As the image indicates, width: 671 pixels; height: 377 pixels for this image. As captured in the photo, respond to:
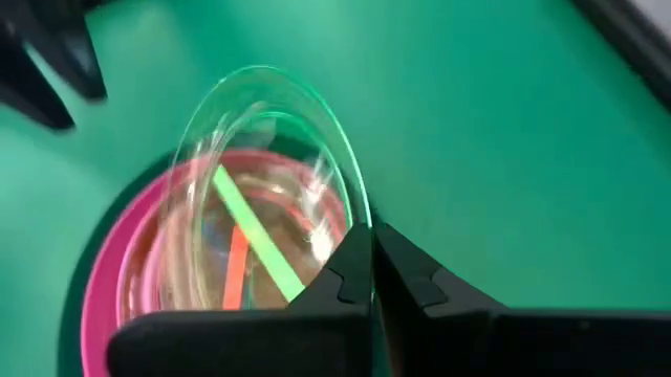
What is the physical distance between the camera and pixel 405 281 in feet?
0.224

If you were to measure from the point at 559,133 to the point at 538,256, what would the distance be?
92mm

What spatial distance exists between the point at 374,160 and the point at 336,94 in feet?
0.247

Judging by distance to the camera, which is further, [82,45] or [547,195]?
[547,195]

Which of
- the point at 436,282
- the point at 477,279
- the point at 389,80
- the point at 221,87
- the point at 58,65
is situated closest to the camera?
the point at 436,282

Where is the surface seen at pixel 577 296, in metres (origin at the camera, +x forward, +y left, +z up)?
(0.208, -0.149, -0.066)

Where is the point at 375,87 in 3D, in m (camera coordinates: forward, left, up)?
(0.296, -0.035, 0.089)

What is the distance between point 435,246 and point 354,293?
19.0 cm

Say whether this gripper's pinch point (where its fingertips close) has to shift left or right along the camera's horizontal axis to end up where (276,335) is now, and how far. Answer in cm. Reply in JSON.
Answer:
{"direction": "left", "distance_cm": 1.7}

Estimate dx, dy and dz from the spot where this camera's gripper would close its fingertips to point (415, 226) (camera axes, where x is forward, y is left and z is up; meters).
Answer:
(0.138, -0.047, -0.008)

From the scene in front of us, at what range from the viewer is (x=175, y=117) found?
0.343 metres

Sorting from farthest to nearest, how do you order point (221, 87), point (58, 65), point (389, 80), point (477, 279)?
point (221, 87)
point (389, 80)
point (477, 279)
point (58, 65)

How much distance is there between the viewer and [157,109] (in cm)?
35.4

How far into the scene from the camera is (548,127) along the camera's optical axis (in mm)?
247

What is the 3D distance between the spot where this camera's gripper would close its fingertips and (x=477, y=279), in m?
0.149

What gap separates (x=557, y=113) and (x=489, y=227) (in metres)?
0.101

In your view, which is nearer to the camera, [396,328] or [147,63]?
[396,328]

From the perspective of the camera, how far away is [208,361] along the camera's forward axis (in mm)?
35

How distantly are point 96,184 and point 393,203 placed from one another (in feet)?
0.972

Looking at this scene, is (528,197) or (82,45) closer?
(82,45)

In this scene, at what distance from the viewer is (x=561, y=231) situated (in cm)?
22.3

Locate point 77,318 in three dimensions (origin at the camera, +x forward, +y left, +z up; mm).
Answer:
(247, 190, -94)

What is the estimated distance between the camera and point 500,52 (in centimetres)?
27.7

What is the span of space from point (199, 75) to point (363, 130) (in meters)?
0.192

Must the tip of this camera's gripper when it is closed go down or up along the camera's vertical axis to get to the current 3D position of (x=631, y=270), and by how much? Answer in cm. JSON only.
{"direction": "down", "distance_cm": 3.1}

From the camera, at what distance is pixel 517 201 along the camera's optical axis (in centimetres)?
23.6

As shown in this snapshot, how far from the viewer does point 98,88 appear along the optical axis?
0.159 m
